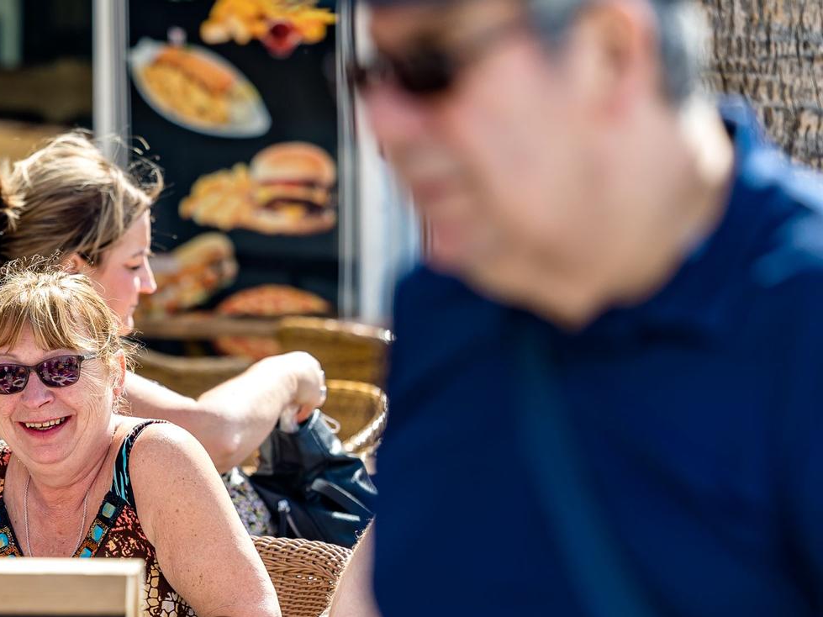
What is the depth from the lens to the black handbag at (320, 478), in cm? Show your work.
Edge pixels: (283, 428), (342, 546)
True size across the line of sight ≈ 23.3 cm
Size in pixels = √((342 - 283)² + (546 - 428)²) = 132 px
Focal length ≈ 4000 px
Depth = focal length · true size / size in pixels = 4000 · 23.3 / 132 = 706.1 cm
